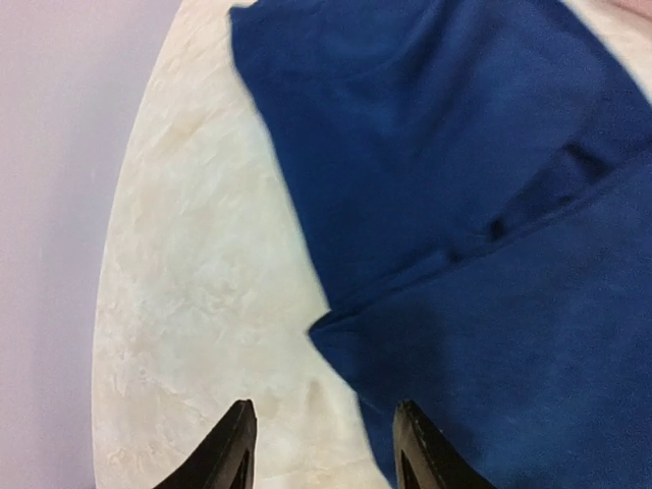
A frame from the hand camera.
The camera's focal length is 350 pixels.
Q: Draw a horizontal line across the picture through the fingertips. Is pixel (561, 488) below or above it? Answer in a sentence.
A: In the picture, pixel (561, 488) is below the fingertips.
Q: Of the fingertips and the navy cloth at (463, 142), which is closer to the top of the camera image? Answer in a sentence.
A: The navy cloth at (463, 142) is nearer the top of the camera image than the fingertips.
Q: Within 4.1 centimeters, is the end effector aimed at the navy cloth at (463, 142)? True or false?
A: false
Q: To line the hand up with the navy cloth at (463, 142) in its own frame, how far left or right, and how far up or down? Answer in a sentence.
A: It's 6.7 centimeters right and 6.5 centimeters up.
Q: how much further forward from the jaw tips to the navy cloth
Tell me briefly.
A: Around 9.9 centimeters to go.
